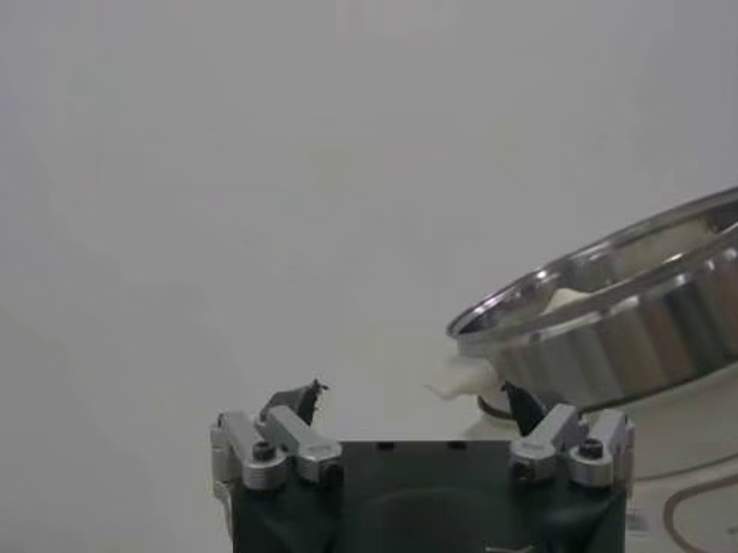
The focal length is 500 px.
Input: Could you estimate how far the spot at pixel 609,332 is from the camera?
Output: 30.1 cm
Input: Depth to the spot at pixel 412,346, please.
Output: 70.2 cm
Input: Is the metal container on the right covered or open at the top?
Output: The metal container is open at the top.
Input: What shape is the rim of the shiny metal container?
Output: Round
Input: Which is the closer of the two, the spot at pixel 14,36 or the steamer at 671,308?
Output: The steamer at 671,308
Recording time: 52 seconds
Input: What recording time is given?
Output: 52 seconds
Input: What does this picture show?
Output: A dark gripper with two metal-jointed fingers is in front of a pale surface, with a shiny round metal container and a small whitish object beside it on the right.
